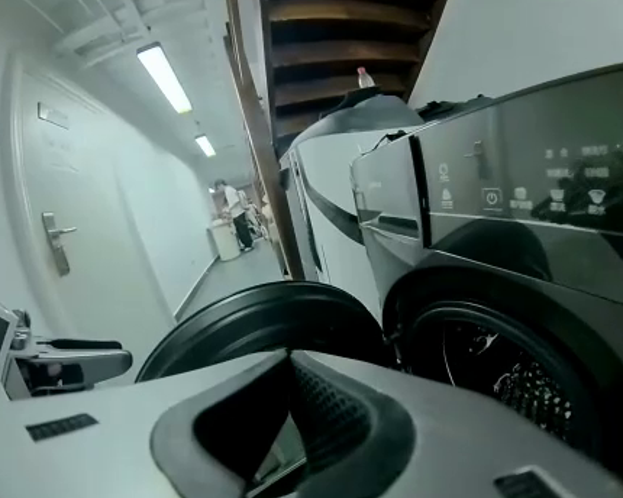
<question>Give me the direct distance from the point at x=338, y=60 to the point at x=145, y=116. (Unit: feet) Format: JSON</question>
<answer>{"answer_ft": 8.6}</answer>
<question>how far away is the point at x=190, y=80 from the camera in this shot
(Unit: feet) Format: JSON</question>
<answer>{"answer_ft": 6.4}</answer>
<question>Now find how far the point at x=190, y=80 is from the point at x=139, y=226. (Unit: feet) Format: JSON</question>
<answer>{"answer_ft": 6.1}</answer>
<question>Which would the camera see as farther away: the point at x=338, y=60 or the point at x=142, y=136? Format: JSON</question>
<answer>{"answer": "point at x=142, y=136"}</answer>
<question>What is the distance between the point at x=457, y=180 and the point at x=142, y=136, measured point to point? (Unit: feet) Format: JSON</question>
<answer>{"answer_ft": 10.3}</answer>
